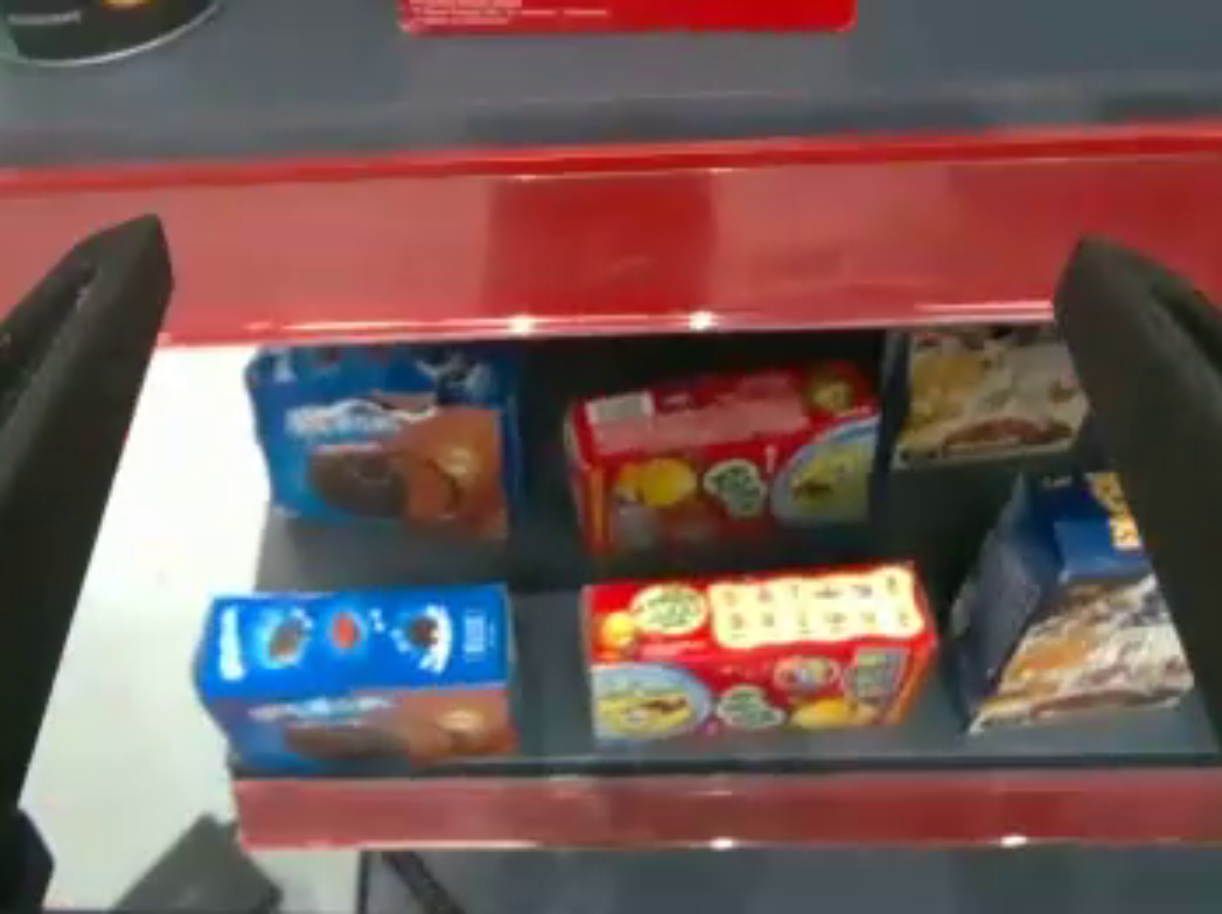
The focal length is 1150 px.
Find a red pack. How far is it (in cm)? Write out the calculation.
Pixel: (782, 649)
Edge pixels: (591, 664), (933, 641)
Span in the image = sqrt((933 - 591)^2 + (664 - 641)^2) = 343 px
Physical span: about 14.2 cm
Depth = focal length * physical span / span in the image = 1150 * 14.2 / 343 = 47.6 cm
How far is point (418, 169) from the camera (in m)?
0.23
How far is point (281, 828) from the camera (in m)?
0.55
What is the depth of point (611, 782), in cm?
51.8
